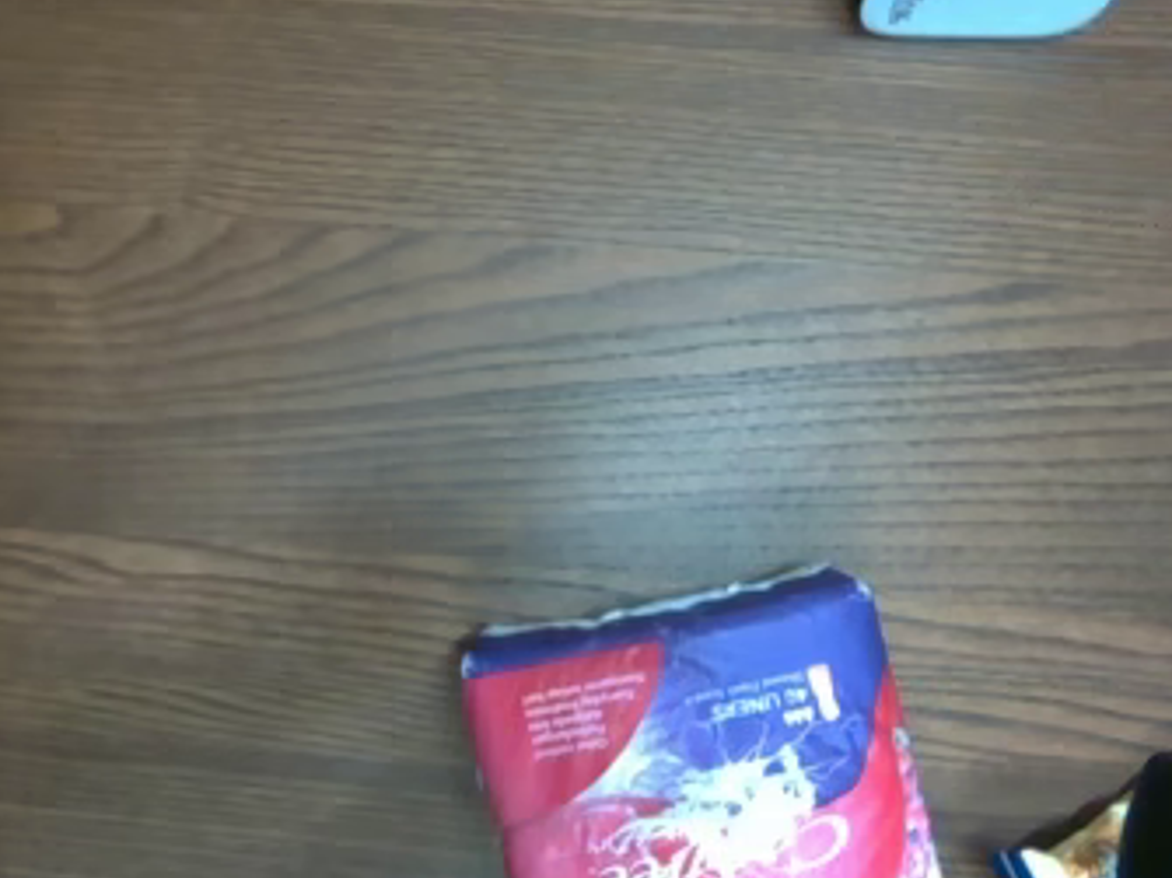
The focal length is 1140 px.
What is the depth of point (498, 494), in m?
0.42
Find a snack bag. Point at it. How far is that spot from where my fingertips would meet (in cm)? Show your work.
Where the fingertips would meet: pixel (496, 817), depth ~ 9.5 cm
Snack bag: pixel (687, 722), depth ~ 35.0 cm
Ahead = object depth - fingertip depth = 35.0 - 9.5 = 25.5 cm
Right of the fingertips ~ 5.6 cm
Down from the fingertips ~ 6.1 cm
Distance = sqrt(ahead**2 + right**2 + down**2) = sqrt(25.5**2 + 5.6**2 + 6.1**2) = 26.8 cm
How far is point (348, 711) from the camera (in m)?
0.41
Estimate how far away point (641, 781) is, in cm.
34.7
